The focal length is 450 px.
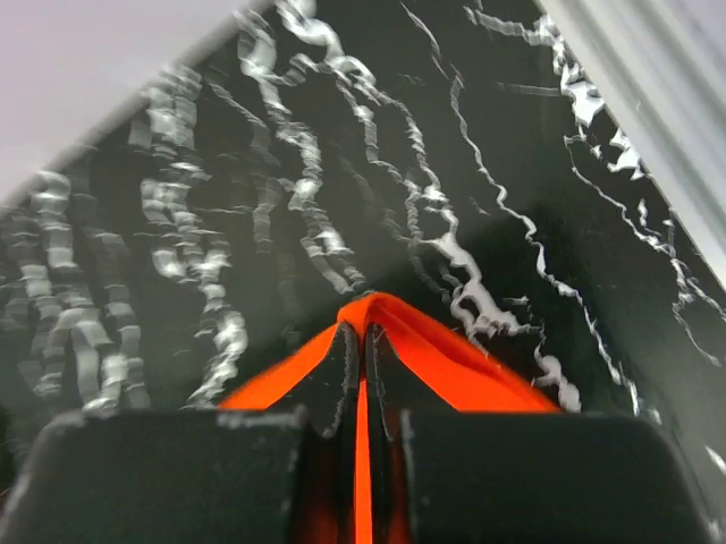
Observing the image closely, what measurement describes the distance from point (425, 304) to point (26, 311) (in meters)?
0.334

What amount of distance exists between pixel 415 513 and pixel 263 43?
12.94 inches

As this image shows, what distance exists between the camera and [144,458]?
0.031 m

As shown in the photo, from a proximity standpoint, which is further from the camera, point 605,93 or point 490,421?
point 605,93

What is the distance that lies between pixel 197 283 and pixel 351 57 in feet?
0.580

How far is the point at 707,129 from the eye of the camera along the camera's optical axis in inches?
7.89

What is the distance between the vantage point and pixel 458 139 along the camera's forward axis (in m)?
0.243

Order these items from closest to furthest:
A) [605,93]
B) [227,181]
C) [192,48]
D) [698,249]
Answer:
1. [698,249]
2. [605,93]
3. [227,181]
4. [192,48]

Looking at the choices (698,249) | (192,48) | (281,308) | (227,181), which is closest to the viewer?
(698,249)

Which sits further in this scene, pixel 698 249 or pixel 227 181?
pixel 227 181

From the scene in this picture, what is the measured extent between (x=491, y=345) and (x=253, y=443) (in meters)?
0.207

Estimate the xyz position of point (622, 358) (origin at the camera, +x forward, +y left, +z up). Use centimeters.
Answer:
(20.3, -11.7, -3.8)

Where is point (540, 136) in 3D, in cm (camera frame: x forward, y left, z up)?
(22.7, -8.9, 7.2)

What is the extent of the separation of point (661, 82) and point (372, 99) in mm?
149

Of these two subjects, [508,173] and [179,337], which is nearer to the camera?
[508,173]

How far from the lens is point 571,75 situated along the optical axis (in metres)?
0.225

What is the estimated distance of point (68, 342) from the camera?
33.8cm

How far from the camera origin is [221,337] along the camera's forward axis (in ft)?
0.940

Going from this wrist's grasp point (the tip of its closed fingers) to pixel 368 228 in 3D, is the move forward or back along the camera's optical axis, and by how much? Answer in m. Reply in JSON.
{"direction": "forward", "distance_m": 0.108}

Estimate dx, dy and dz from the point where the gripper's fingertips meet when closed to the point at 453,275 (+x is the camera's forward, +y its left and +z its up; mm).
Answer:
(87, -47, 20)

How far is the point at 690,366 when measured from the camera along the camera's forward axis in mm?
193

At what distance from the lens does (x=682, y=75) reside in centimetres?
20.7

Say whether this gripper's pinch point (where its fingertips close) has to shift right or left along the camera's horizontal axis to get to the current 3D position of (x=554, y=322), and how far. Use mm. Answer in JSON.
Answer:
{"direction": "right", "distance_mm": 93}

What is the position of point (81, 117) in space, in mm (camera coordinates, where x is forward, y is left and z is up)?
(340, 222, 124)

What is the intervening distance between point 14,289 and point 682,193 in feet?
1.557

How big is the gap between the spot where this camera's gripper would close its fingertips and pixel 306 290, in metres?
0.123

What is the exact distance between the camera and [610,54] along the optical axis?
220mm
